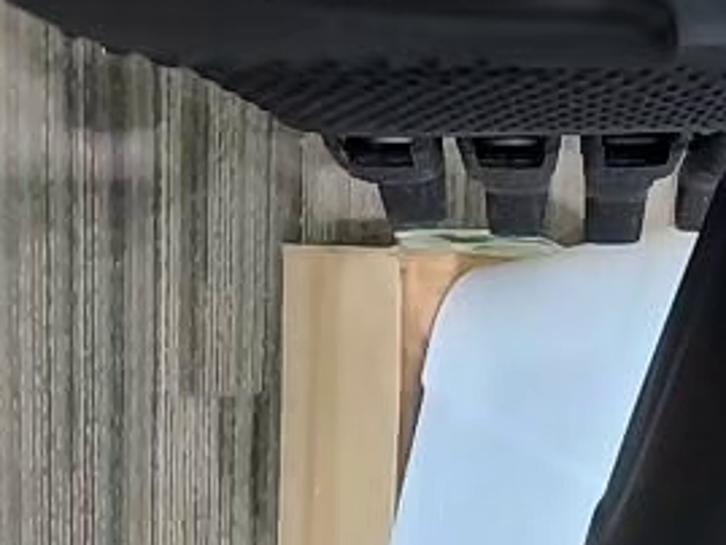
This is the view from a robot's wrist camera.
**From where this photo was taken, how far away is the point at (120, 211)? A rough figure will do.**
Maybe 0.57 meters.

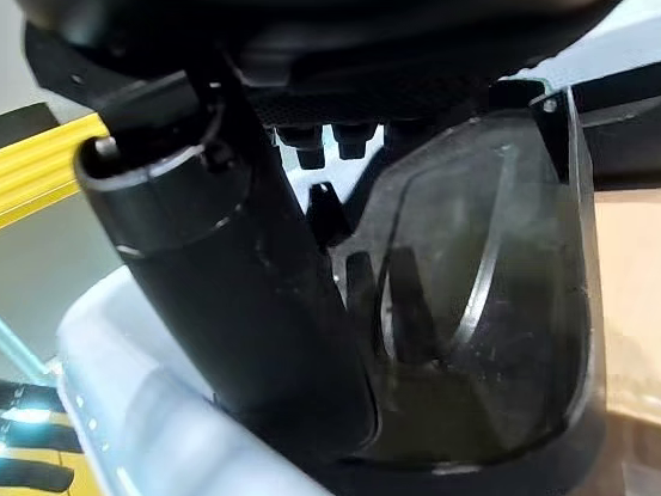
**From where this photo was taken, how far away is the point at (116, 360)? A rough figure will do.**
Maybe 0.12 meters.

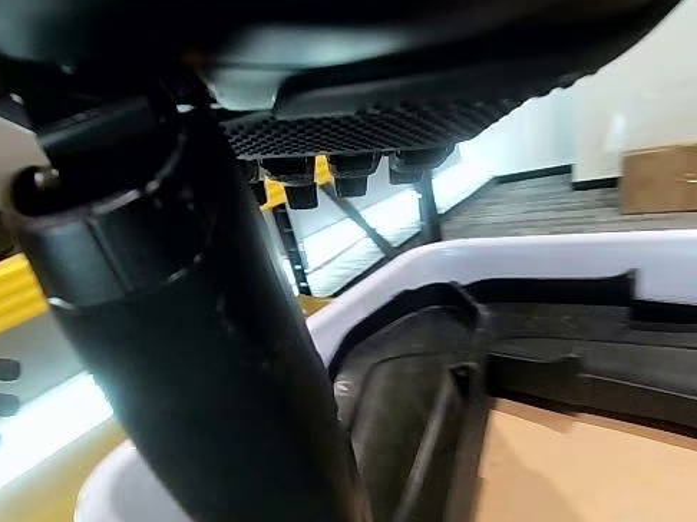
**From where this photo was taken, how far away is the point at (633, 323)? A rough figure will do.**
Maybe 0.36 meters.

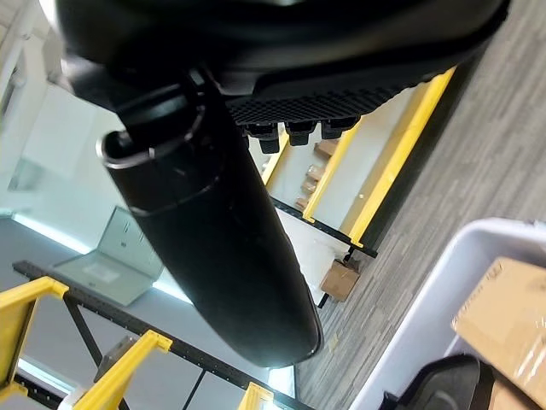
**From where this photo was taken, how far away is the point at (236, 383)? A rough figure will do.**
Maybe 0.78 meters.

